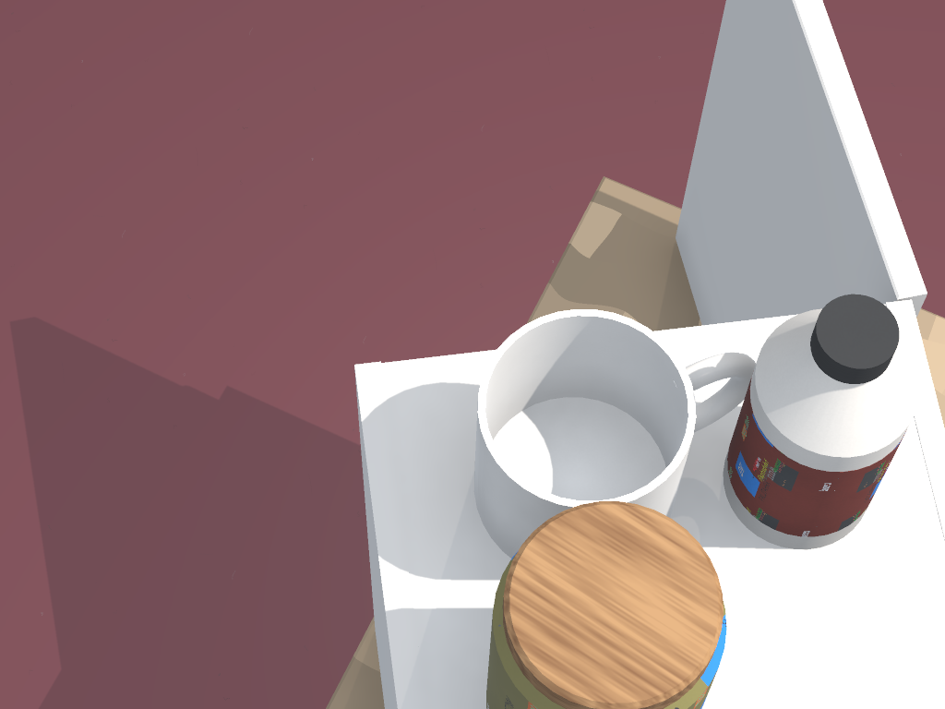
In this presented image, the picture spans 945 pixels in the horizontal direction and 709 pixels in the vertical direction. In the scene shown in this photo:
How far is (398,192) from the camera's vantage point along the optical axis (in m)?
2.136

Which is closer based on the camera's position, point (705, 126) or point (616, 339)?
point (616, 339)

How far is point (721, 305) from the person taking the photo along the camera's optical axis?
1256 mm

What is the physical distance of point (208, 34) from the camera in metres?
2.214

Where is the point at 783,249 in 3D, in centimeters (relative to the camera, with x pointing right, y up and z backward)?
(16.1, 5.4, -109.4)

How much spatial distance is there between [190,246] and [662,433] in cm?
128.9

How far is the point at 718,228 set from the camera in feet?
4.020

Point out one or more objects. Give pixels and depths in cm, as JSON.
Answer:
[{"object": "bottle", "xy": [820, 423], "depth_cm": 78.0}, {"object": "mug", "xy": [589, 419], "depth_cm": 89.4}]

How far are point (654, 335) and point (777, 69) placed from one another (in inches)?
10.44

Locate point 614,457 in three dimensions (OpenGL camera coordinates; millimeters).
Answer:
(59, -43, -886)

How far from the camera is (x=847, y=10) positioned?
7.351ft

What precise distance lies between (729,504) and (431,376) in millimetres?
138

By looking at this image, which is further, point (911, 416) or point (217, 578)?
point (217, 578)

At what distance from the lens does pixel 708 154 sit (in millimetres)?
1215

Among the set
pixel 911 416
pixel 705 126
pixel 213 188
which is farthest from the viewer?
pixel 213 188

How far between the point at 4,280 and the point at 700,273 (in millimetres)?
995

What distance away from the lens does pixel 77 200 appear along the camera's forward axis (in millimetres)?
2125

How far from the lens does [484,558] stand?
0.870 m
